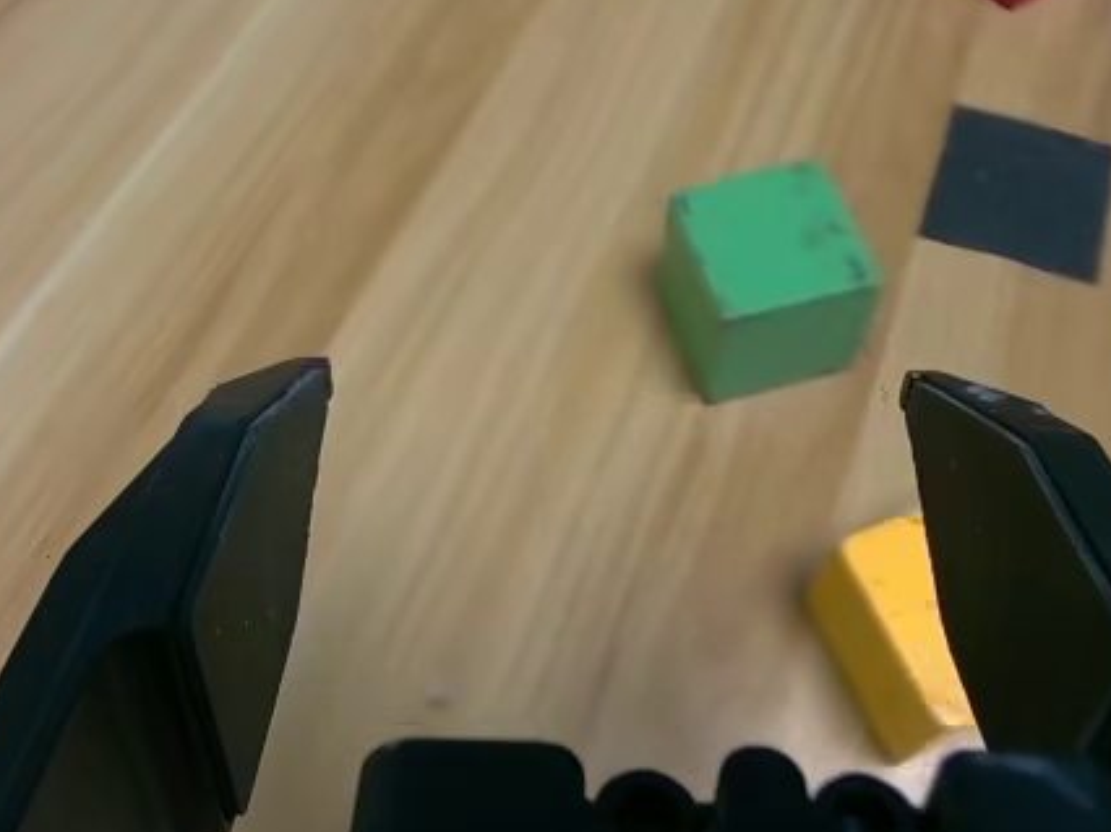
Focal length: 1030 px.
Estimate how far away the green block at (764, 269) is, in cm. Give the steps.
Real size: about 5.3 cm
Edges: (738, 172), (795, 381)
Size in the image = sqrt((795 - 738)^2 + (381 - 172)^2) = 217 px
Depth = focal length * real size / size in the image = 1030 * 5.3 / 217 = 25.2 cm
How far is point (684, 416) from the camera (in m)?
0.256
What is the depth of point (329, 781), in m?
0.214
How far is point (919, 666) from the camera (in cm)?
18.5
